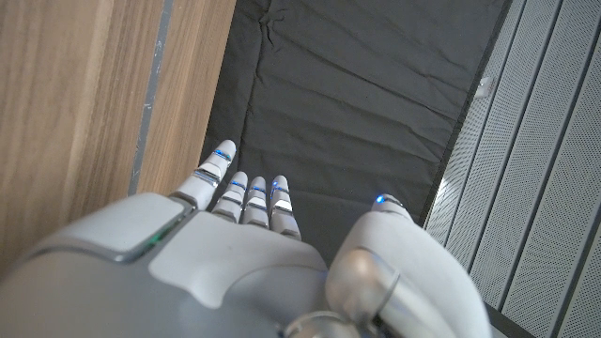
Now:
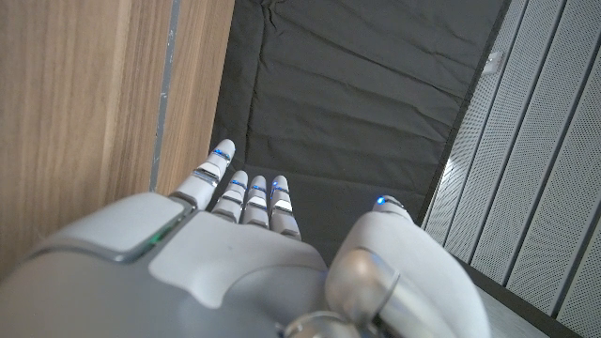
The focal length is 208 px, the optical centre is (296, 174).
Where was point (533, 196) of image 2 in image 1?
[526, 219]
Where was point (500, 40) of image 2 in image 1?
[490, 66]
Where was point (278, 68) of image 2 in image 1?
[274, 83]
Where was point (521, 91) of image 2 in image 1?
[511, 115]
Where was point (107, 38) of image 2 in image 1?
[80, 46]
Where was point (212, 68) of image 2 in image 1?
[205, 80]
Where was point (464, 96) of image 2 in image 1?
[457, 118]
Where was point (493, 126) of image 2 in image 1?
[485, 148]
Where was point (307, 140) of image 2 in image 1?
[301, 155]
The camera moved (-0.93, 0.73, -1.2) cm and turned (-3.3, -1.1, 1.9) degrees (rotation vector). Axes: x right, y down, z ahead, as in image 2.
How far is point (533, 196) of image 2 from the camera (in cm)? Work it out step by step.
Match in image 1: (526, 219)
Lens distortion: small
Without the rotation = (526, 219) rotated by (3.3, 1.1, -1.9) degrees = (534, 200)
Shift in y = 200 - 196 = 4 px, too small to triangulate
Depth by eye ~ 110.3 cm
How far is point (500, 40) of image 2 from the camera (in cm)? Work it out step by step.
Match in image 1: (490, 66)
Lens distortion: small, but non-square pixels can throw off triangulation
Depth by eye ~ 138.4 cm
